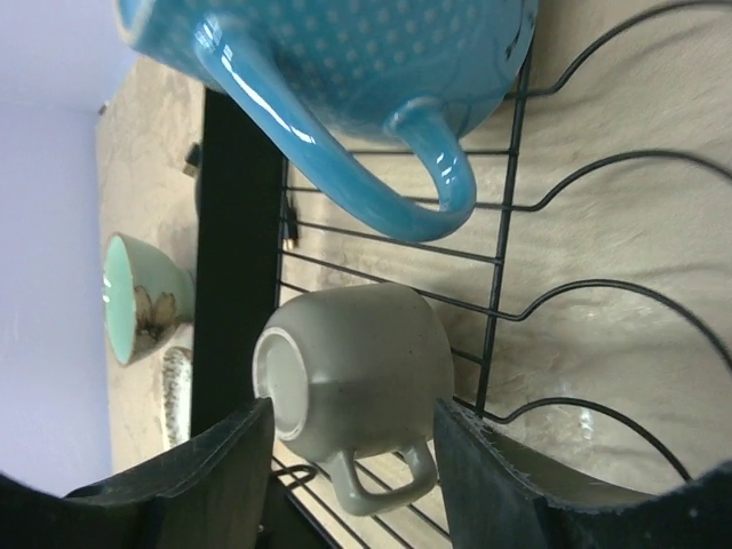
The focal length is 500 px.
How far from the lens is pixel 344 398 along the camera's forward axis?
6.20 inches

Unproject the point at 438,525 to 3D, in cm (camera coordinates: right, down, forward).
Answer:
(3.2, 10.9, 21.4)

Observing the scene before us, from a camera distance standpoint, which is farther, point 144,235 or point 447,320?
point 144,235

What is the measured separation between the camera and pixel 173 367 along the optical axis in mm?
442

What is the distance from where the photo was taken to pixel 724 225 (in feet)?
0.390

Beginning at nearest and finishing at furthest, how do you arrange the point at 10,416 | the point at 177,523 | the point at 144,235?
the point at 177,523 < the point at 144,235 < the point at 10,416

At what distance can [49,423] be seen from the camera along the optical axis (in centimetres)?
75.3

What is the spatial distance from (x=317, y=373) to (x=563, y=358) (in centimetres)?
7.7

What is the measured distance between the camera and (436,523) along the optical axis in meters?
0.216

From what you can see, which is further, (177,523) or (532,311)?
(532,311)

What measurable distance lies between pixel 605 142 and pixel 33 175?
0.862m

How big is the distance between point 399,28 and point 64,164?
2.744ft

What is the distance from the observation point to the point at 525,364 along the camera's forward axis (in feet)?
0.546

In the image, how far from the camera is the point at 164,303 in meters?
0.417

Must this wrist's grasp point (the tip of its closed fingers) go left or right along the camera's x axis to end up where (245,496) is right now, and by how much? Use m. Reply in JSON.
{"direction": "left", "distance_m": 0.020}

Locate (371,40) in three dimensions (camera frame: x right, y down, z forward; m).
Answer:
(0.001, -0.058, 0.124)

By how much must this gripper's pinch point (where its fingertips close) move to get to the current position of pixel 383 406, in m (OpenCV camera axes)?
(0.011, 0.005, 0.015)

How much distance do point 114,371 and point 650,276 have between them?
2.565ft

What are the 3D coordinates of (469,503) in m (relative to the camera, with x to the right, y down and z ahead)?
(0.020, 0.043, 0.093)

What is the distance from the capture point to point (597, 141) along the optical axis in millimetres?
143

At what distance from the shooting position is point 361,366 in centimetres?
15.9

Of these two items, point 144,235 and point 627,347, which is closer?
point 627,347

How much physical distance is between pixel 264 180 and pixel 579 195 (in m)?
0.170

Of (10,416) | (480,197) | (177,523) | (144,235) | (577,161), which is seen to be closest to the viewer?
(177,523)

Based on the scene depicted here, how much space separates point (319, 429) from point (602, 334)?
0.297 feet

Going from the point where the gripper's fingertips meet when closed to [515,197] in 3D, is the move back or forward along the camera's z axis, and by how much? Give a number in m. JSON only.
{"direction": "forward", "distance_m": 0.021}

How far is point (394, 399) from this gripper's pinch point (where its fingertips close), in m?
0.022
